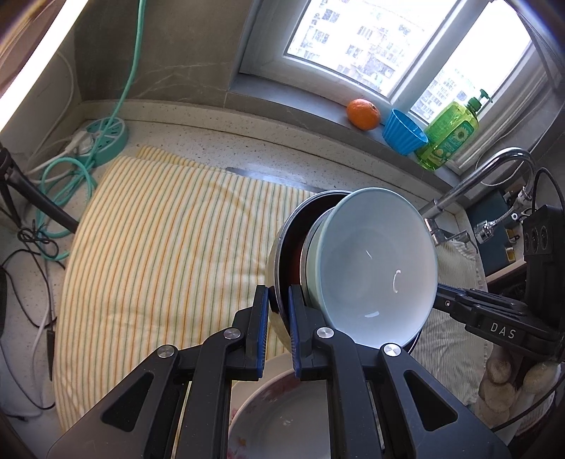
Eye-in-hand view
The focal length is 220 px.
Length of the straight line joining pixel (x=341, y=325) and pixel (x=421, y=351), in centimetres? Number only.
28.9
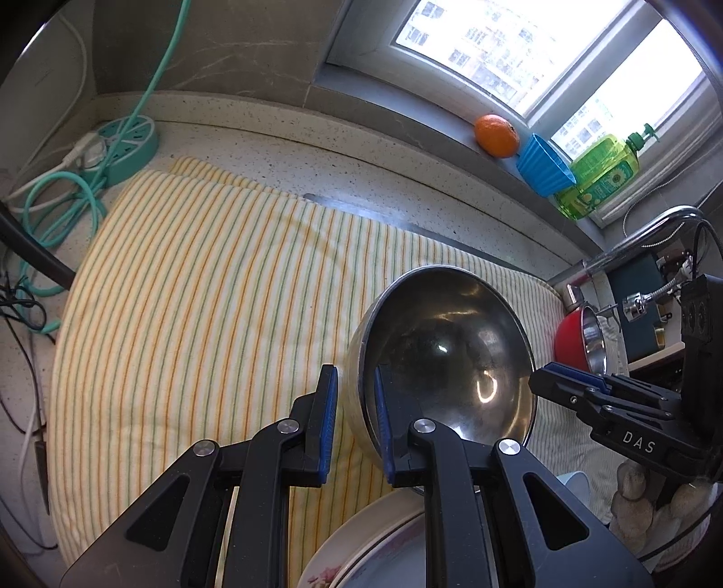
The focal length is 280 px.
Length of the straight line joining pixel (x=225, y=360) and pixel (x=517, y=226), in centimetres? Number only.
50.4
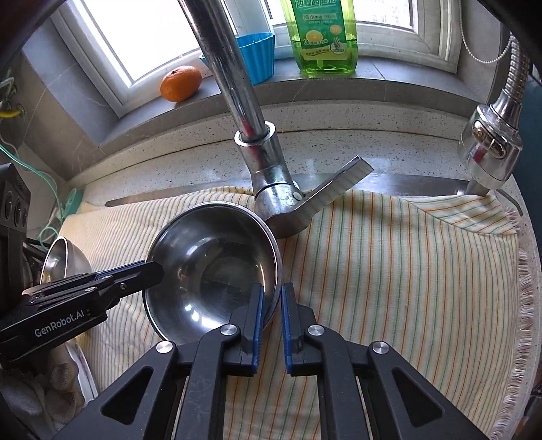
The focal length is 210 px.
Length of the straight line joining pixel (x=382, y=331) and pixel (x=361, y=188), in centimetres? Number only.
16.0
